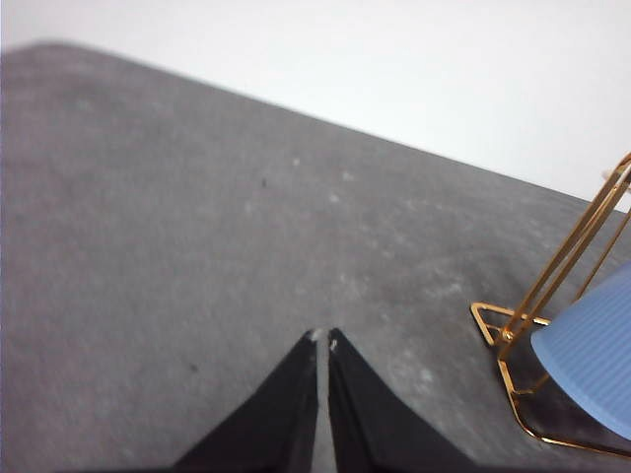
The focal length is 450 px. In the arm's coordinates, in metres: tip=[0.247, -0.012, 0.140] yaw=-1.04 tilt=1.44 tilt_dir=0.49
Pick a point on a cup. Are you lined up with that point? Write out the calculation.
Cup: at (592, 354)
Spot straight below the gripper: below the picture
Gap right in the picture ≈ 0.170 m
Gap up in the picture ≈ 0.096 m
Picture right, in the arm's axes = (cos(yaw), sin(yaw)) = (cos(-1.04), sin(-1.04)) = (0.506, -0.862)
Picture up, in the arm's axes = (-sin(yaw), cos(yaw)) = (0.862, 0.506)
Move = gap right · picture right + gap up · picture up = 0.170 · (0.506, -0.862) + 0.096 · (0.862, 0.506) = (0.169, -0.098) m
Goal = tip + move = (0.247, -0.012) + (0.169, -0.098) = (0.416, -0.110) m
Distance to move = √(0.169² + (-0.098)²) = 0.195 m
Lined up (within 0.02 m)? 0.195 ≥ 0.02, so no
